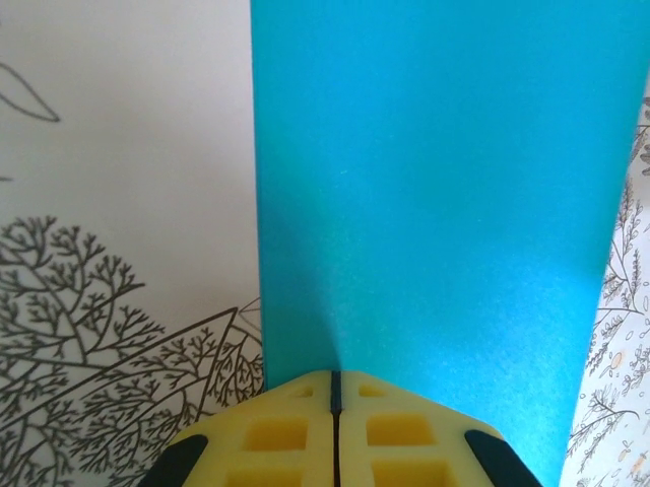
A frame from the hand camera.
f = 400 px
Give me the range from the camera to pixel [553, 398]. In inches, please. 6.2in
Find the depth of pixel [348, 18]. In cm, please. 7.2cm
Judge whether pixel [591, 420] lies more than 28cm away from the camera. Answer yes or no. No
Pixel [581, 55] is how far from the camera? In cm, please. 10.8cm
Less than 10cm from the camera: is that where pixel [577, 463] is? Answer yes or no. No
